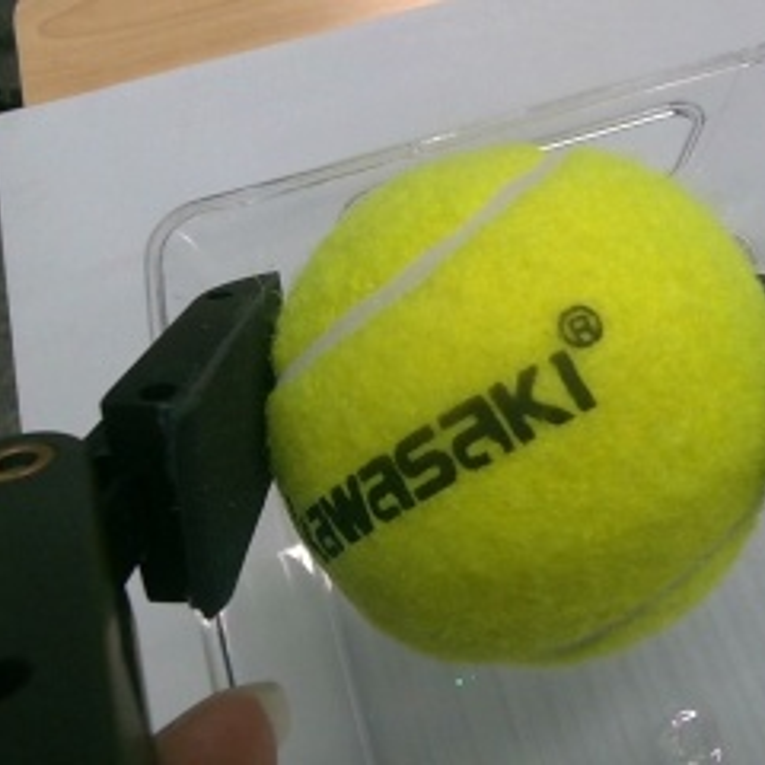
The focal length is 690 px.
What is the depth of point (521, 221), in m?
0.080
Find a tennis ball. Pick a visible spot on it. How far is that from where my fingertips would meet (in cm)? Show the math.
Where the fingertips would meet: pixel (499, 353), depth: about 10.8 cm
Tennis ball: pixel (527, 406), depth: about 7.7 cm
Ahead = object depth - fingertip depth = 7.7 - 10.8 = -3.1 cm
Right of the fingertips: about 0.2 cm
Down from the fingertips: about 0.7 cm
Straight-line distance = sqrt(ahead^2 + right^2 + down^2) = sqrt((-3.1)^2 + 0.2^2 + 0.7^2) = 3.2 cm
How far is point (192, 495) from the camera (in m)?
0.078
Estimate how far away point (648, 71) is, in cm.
23.7
